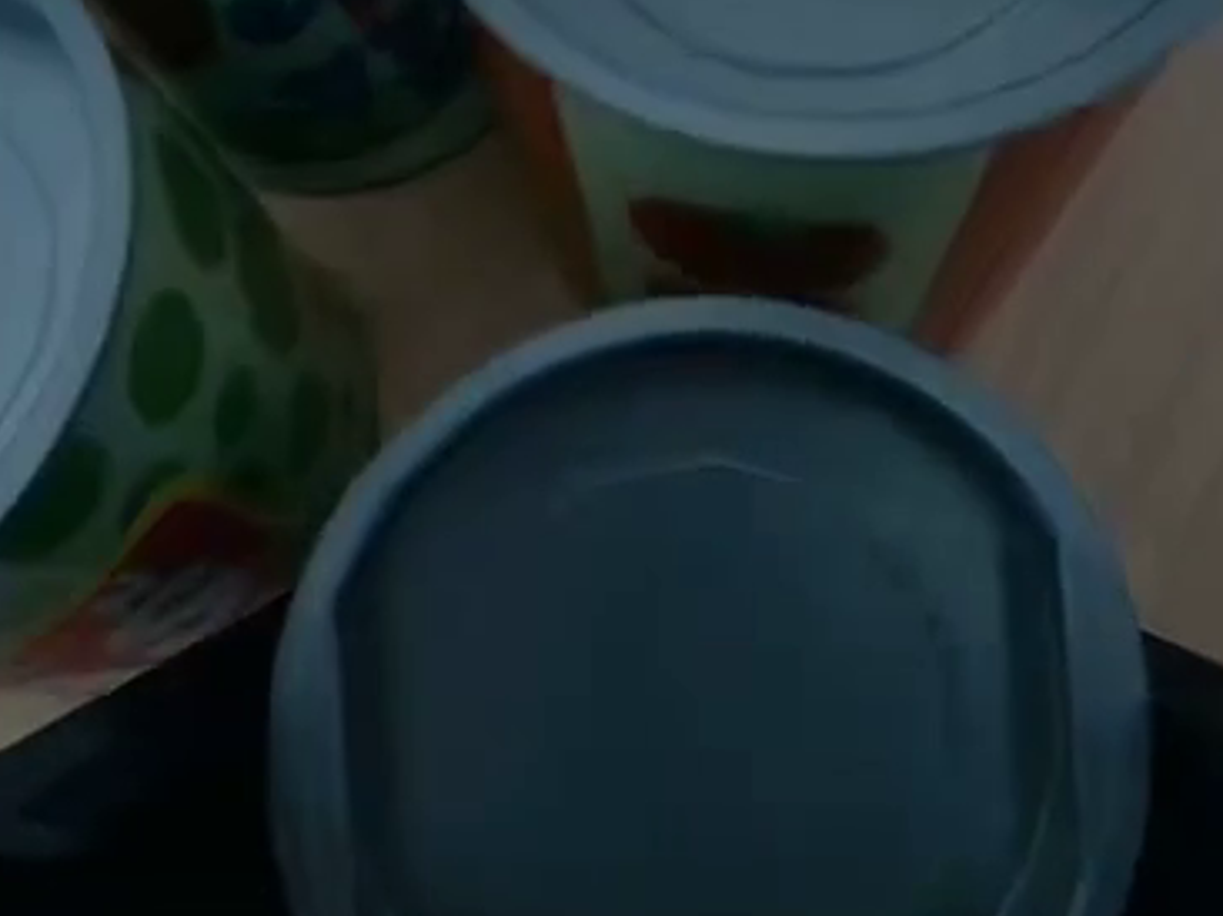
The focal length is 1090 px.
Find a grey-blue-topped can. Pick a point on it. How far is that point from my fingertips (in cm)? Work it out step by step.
Where the fingertips would meet: at (698, 642), depth ≈ 11.0 cm
Grey-blue-topped can: at (713, 693), depth ≈ 8.6 cm
Forward = object depth − fingertip depth = 8.6 − 11.0 = -2.4 cm
Right of the fingertips ≈ -0.1 cm
Down from the fingertips ≈ 0.0 cm
Total distance = √(forward² + right² + down²) = √((-2.4)² + (-0.1)² + 0.0²) = 2.4 cm
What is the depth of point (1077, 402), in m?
0.12
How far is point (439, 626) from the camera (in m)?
0.09
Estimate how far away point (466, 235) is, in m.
0.13
